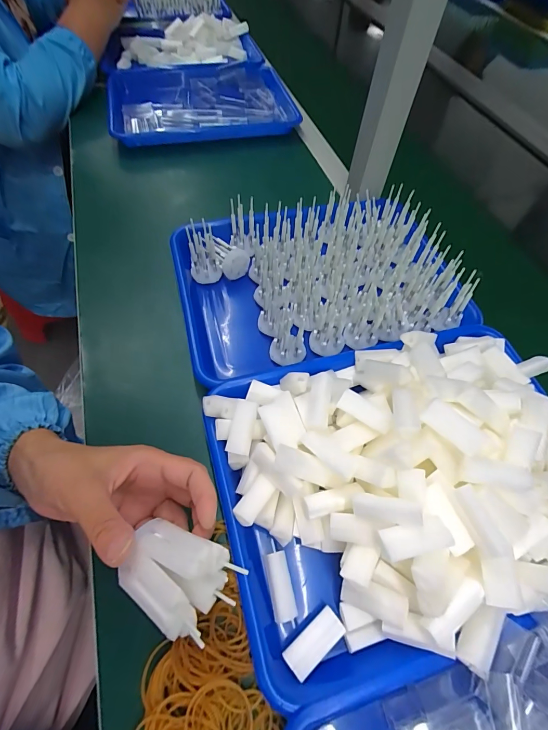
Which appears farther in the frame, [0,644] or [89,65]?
[89,65]

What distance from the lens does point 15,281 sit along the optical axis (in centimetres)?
96.0

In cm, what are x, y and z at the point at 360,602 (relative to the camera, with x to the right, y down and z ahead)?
(6.2, 17.1, 24.9)

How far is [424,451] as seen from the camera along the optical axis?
0.267 meters

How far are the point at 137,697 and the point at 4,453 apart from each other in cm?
19.9

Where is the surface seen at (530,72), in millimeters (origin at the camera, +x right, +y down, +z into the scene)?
(928, -1062, 1255)

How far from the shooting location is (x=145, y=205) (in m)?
0.592

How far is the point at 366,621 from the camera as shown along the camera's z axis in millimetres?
253

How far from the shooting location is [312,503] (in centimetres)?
25.7

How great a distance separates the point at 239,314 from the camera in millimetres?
417

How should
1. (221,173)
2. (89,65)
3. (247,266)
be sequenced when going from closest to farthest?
1. (247,266)
2. (221,173)
3. (89,65)

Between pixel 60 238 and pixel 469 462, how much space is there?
978 mm

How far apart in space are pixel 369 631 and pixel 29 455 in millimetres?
276

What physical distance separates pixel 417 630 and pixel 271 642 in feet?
0.339

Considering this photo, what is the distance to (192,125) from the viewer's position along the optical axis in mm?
640

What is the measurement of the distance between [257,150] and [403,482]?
2.071 ft

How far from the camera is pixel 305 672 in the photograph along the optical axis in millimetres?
240

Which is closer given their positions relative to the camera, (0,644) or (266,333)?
(0,644)

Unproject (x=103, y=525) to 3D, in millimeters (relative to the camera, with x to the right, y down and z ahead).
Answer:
(-101, 95, 206)

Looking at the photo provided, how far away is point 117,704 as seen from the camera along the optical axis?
23.7 cm

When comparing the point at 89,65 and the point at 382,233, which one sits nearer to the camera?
the point at 382,233

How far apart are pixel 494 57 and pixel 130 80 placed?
1692 mm

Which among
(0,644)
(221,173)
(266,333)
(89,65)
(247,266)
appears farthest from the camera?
(89,65)
